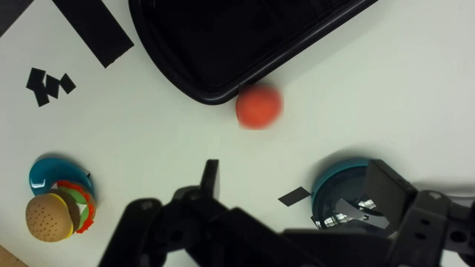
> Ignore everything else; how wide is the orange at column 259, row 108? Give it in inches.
2.0 in
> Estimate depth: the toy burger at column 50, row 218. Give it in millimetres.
343 mm
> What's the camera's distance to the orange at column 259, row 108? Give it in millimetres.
281 mm
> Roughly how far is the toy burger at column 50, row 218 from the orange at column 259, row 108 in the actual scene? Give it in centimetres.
29.7 cm
